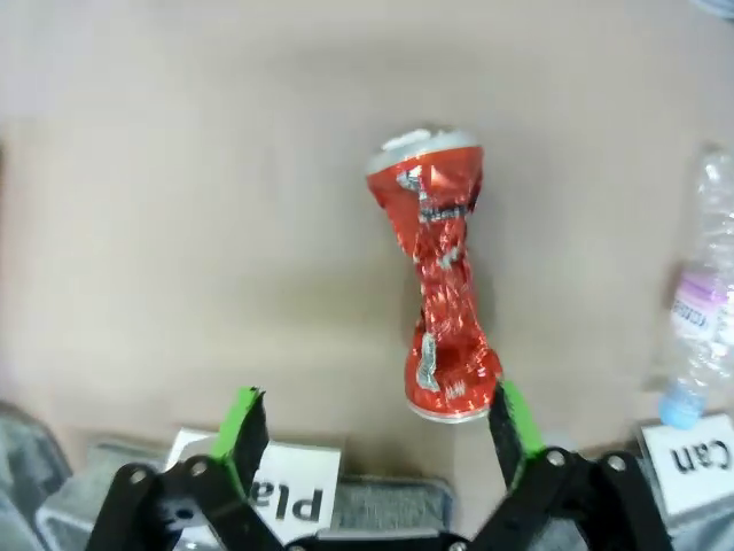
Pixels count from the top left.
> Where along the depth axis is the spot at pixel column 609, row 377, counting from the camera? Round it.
About 24 cm.
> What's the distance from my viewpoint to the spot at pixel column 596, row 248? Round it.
About 21 cm.
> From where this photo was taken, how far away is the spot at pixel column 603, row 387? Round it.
About 24 cm.
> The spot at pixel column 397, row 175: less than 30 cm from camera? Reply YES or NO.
YES.
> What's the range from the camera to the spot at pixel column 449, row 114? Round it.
About 19 cm.
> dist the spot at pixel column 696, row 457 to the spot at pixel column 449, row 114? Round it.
About 29 cm.
